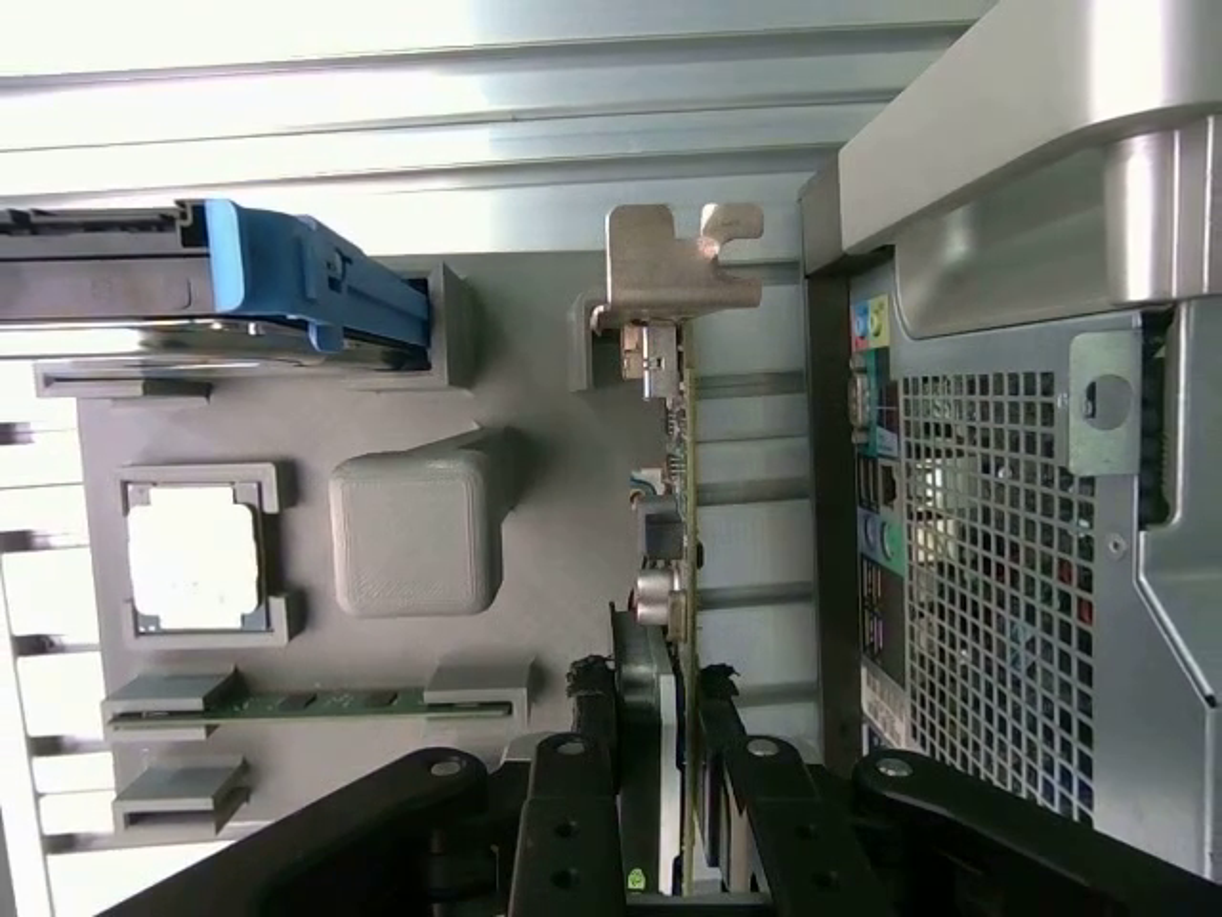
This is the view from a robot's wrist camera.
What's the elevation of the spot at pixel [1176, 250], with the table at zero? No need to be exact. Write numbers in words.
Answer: sixteen centimetres
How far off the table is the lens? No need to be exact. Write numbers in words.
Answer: twenty-seven centimetres
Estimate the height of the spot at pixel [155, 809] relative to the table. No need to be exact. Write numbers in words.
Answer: two centimetres
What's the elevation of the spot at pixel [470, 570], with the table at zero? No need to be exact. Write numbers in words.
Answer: fourteen centimetres
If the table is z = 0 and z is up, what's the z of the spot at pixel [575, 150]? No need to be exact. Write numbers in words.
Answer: zero centimetres
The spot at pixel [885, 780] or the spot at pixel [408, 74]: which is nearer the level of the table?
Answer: the spot at pixel [408, 74]
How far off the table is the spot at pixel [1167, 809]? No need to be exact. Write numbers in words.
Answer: fifteen centimetres
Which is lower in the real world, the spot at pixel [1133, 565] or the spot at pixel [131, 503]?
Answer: the spot at pixel [131, 503]
